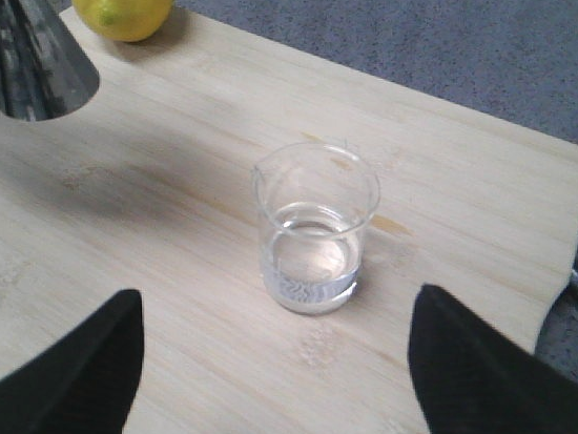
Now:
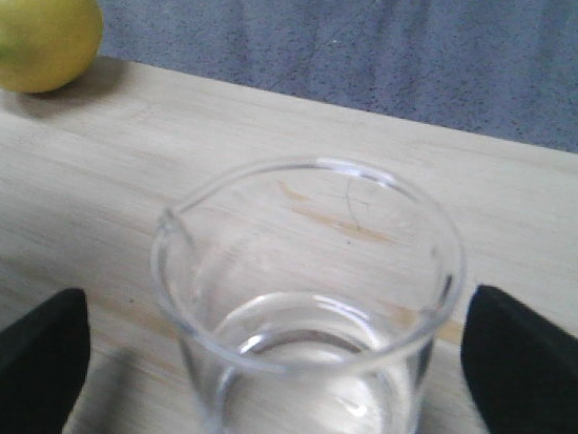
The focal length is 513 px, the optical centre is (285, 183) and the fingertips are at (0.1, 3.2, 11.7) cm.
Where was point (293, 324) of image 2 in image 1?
[306, 218]
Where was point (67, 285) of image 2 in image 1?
[176, 186]
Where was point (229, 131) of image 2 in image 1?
[268, 84]
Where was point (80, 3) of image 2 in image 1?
out of view
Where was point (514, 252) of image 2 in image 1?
[437, 184]
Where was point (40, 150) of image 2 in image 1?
[141, 90]
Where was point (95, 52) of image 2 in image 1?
[169, 10]
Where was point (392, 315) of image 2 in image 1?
[352, 213]
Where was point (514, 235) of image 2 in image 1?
[440, 174]
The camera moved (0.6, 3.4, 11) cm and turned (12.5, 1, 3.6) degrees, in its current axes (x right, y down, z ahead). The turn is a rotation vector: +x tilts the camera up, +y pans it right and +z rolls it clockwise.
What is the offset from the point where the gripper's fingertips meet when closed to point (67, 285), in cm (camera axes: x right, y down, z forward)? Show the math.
Match in image 1: (176, 186)
Lens distortion: small
With the camera's turn undone = (176, 186) rotated by (-12.5, -1, -3.6) degrees = (167, 308)
Parallax in x = 167 − 67 = 100 px
Pixels from centre = 167 − 285 = -118 px
Depth = (focal length × move right − pixels from centre × move ahead) ÷ parallax = (513 × 0.6 − (-118) × 11) ÷ 100 = (307.8 − (-1298)) ÷ 100 = 1605.8 ÷ 100 = 16.1 cm
Right of the camera = (x − centre x) × depth ÷ focal length = (67 − 285) × 16.1 ÷ 513 = -6.8 cm
Down from the camera = (y − centre y) × depth ÷ focal length = (285 − 183) × 16.1 ÷ 513 = 3.2 cm
Offset = (right, down, depth) − fingertips = (-6.8, 3.2, 16.1) − (0.1, 3.2, 11.7) = (-6.9, 0.0, 4.4) cm
Would closing now pinch that exact spot? no
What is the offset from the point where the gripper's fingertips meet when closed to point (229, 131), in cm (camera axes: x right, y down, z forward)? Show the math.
Match in image 1: (268, 84)
Lens distortion: small
With the camera's turn undone = (268, 84) rotated by (-12.5, -1, -3.6) degrees = (257, 199)
Parallax in y = 199 − 131 = 68 px
Pixels from centre = 199 − 183 = 16 px
Depth = (focal length × move down − pixels from centre × move ahead) ÷ parallax = (513 × 3.4 − 16 × 11) ÷ 68 = (1744.2 − 176) ÷ 68 = 1568.2 ÷ 68 = 23.1 cm
Right of the camera = (x − centre x) × depth ÷ focal length = (229 − 285) × 23.1 ÷ 513 = -2.5 cm
Down from the camera = (y − centre y) × depth ÷ focal length = (131 − 183) × 23.1 ÷ 513 = -2.3 cm
Offset = (right, down, depth) − fingertips = (-2.5, -2.3, 23.1) − (0.1, 3.2, 11.7) = (-2.6, -5.5, 11.4) cm
Would closing now pinch that exact spot? no
